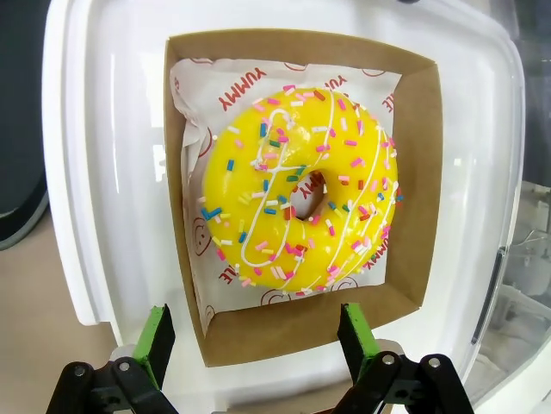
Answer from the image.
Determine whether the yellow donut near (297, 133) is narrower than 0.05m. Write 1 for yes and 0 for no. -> 0
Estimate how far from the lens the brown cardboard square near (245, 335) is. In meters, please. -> Its depth is about 0.150m.
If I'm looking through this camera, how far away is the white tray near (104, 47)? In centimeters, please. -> It's roughly 10.7cm from the lens.
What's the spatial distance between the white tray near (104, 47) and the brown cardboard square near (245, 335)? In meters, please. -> Looks like 0.153m.
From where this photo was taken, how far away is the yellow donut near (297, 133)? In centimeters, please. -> Maybe 11.3cm.
